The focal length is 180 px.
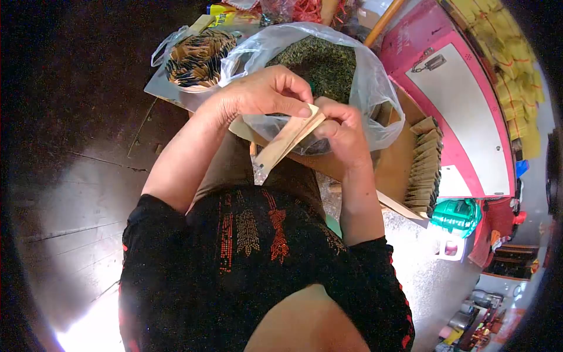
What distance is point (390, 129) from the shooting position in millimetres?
312

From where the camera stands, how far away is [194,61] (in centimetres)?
27.8

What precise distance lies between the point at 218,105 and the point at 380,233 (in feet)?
1.159

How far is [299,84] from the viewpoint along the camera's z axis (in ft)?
0.675

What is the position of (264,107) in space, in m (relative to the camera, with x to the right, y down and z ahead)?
(-0.025, -0.076, 0.197)

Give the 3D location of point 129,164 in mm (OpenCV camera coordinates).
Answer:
(-498, -31, 407)

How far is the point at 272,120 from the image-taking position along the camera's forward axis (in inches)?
13.26

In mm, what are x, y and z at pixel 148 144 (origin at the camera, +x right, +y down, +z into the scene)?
(-458, -99, 460)

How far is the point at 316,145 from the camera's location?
38.9 centimetres

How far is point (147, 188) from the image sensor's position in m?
0.200

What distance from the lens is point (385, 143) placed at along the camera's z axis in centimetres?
33.4

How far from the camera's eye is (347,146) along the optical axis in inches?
9.27

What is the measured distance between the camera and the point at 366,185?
277mm
